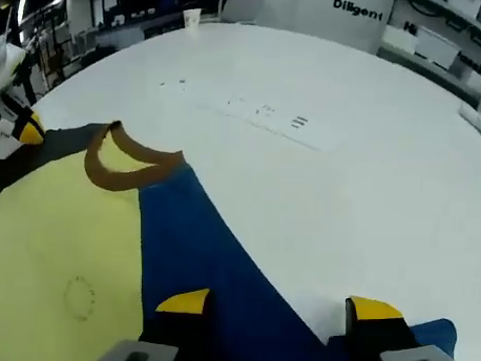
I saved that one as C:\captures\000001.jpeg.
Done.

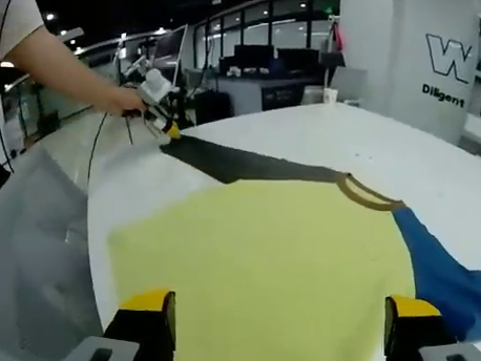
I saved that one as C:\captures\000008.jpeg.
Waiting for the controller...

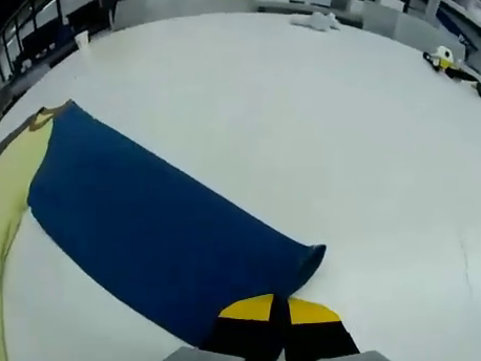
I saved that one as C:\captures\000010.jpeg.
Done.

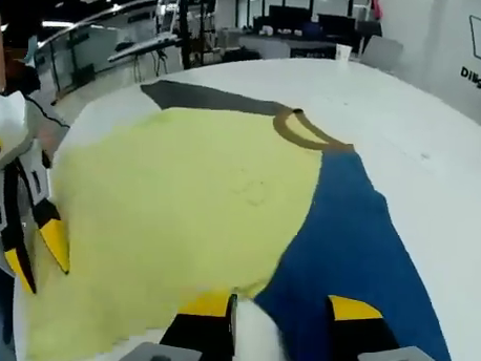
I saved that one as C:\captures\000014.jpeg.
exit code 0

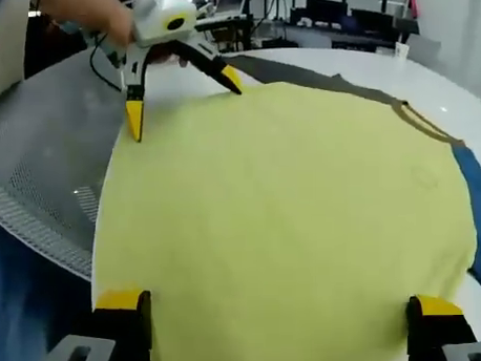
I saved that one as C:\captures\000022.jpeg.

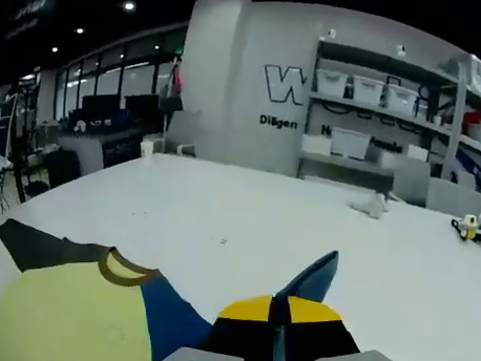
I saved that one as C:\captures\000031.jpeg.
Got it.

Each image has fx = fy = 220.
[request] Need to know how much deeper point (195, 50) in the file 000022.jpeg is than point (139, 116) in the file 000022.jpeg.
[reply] 41mm
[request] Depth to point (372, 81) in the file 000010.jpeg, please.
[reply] 296mm
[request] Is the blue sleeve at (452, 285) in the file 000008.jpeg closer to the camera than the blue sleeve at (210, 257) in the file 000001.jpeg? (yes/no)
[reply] No
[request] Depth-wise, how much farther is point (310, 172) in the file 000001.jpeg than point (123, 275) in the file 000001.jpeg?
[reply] 62mm
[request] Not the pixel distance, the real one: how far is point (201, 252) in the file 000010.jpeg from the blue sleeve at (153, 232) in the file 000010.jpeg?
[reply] 38mm
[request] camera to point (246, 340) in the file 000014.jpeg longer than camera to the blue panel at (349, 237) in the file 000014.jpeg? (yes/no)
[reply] No
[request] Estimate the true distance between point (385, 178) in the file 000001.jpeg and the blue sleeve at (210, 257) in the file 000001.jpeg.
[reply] 175mm
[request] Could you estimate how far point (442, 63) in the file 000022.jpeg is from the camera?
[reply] 1337mm
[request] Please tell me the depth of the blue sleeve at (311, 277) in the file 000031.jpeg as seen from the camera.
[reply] 131mm
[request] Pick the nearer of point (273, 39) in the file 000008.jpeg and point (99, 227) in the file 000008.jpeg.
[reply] Point (99, 227) in the file 000008.jpeg
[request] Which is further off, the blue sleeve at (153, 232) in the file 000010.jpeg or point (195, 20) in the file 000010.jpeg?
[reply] Point (195, 20) in the file 000010.jpeg
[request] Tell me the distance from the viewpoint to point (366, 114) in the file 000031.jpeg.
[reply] 2159mm
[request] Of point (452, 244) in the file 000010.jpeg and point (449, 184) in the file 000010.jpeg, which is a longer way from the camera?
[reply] Point (449, 184) in the file 000010.jpeg
